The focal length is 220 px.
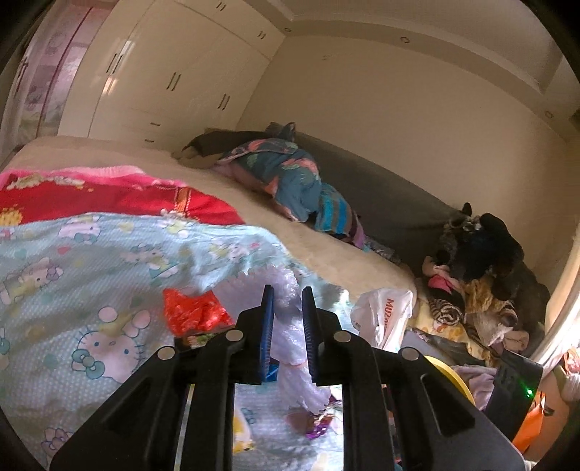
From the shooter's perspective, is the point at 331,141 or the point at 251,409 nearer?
the point at 251,409

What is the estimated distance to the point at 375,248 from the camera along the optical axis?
148.9cm

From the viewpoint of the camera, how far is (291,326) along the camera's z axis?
0.124m

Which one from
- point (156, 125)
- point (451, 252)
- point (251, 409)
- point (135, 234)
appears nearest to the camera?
point (251, 409)

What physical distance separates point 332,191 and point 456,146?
53.62 inches

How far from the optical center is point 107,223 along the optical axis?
0.344 m

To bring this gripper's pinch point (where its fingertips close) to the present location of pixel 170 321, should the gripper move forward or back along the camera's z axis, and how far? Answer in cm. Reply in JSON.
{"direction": "forward", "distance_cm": 10.4}

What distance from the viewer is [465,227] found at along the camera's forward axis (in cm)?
102.3

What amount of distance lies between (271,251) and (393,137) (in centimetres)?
185.7

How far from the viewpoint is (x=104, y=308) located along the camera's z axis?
219mm

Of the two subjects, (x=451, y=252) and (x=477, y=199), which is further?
(x=477, y=199)

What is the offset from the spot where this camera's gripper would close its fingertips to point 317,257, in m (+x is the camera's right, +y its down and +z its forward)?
(0.119, 0.041, 0.770)

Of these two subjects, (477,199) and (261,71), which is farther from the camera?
(261,71)

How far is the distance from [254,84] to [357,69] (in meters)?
1.504

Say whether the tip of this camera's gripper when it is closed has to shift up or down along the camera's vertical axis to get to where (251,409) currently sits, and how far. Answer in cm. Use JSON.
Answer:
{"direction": "down", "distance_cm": 17.5}

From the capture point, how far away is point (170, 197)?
0.608 meters

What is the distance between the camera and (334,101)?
211.0 centimetres

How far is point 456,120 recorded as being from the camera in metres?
1.432

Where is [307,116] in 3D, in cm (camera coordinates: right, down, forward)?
(21.7, -141.1, 229.4)

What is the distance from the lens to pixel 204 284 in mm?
387

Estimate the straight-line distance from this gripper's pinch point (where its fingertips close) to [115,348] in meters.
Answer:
0.238

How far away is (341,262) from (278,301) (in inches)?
33.75

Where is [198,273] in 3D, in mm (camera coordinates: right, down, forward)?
(-173, 67, 402)

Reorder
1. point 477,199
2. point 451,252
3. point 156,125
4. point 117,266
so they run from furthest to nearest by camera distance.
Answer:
point 156,125 → point 477,199 → point 451,252 → point 117,266

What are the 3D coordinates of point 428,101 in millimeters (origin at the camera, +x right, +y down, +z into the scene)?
(1380, -1352, 1558)

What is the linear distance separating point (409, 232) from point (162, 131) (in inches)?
109.89

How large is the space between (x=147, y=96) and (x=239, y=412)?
109.11 inches
